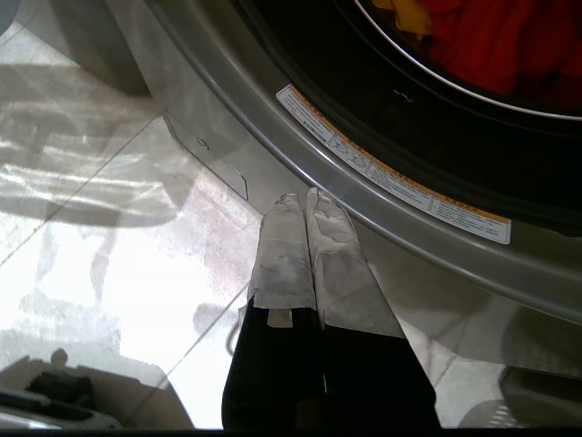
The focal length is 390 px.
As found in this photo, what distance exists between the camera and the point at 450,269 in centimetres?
36.5

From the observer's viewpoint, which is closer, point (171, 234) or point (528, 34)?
point (528, 34)

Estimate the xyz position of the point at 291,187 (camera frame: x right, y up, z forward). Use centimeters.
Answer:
(0.1, 3.5, 44.8)

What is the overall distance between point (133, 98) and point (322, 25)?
0.510 meters

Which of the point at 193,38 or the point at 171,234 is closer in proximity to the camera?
the point at 193,38

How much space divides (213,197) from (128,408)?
1.200 ft

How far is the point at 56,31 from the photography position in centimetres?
66.2

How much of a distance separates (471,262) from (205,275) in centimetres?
43.2

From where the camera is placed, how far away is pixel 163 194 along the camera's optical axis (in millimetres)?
687

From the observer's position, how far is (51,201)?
0.666 meters

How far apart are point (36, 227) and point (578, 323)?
749mm

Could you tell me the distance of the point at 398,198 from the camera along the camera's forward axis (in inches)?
14.95

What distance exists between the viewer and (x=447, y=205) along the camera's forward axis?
34.8 cm

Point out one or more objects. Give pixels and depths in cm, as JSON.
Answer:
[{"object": "long white-and-orange warning sticker", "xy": [390, 182], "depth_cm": 37.2}]

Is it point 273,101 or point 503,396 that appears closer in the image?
point 273,101

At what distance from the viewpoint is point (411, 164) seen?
337 mm

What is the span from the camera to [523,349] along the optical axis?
438mm

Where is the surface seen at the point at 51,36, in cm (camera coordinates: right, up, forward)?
(-44.4, 33.7, 69.8)
